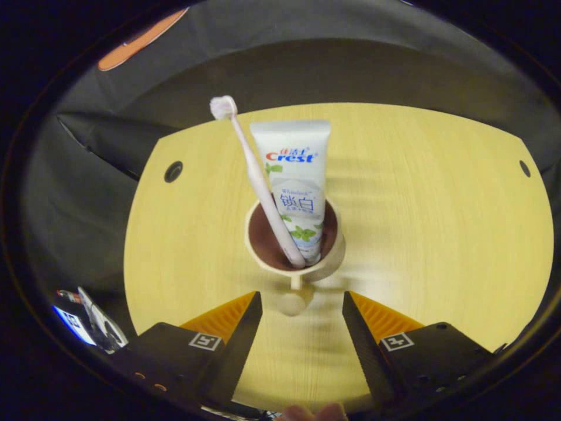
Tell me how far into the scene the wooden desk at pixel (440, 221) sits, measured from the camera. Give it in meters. ~0.166 meters
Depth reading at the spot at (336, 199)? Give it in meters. ~0.208 meters
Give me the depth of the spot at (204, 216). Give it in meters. ~0.239 meters
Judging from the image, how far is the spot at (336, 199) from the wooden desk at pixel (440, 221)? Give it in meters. ~0.139 meters
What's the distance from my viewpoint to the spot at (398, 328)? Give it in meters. ~0.068 meters
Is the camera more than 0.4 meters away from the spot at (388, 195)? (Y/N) N
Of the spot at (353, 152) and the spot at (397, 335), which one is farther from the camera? the spot at (353, 152)
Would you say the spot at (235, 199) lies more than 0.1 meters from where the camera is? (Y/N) Y
